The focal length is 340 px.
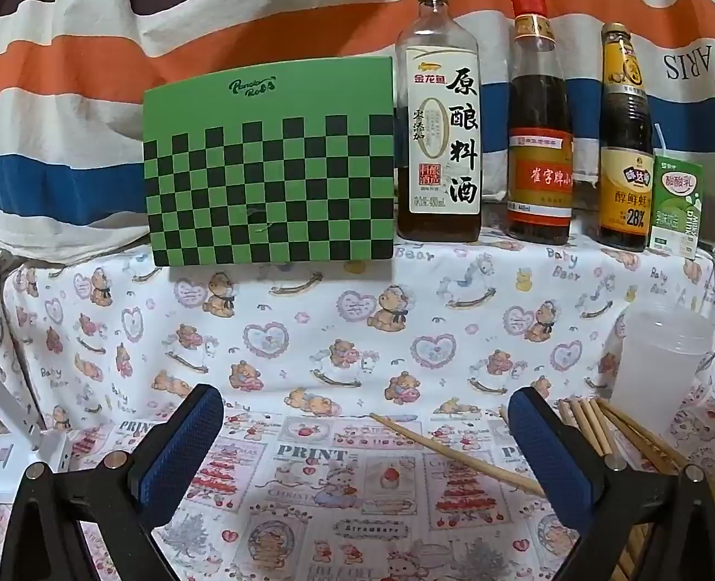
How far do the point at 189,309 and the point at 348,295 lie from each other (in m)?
0.13

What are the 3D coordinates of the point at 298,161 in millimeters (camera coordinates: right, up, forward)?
(-37, 79, 196)

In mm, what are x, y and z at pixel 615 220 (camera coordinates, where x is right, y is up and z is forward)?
(252, 68, 256)

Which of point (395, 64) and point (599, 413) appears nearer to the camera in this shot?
point (599, 413)

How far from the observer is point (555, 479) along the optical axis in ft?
0.22

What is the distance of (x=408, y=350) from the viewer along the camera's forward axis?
0.27m

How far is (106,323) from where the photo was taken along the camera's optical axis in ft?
0.85

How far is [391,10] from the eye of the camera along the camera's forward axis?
0.27 m

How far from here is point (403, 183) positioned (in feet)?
0.85

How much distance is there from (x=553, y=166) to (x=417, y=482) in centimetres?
27.2

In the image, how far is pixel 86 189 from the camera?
24.0cm

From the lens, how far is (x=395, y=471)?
21.9 centimetres

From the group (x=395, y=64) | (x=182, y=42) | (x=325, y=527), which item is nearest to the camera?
(x=325, y=527)

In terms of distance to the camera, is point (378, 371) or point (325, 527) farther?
point (378, 371)

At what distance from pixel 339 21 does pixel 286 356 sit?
0.33m

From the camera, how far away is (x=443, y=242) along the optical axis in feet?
0.86

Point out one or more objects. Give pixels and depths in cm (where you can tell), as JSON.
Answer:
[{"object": "cup", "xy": [659, 361]}, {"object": "green checkered box", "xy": [270, 168], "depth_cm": 19.7}]

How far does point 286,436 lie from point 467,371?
0.16 m
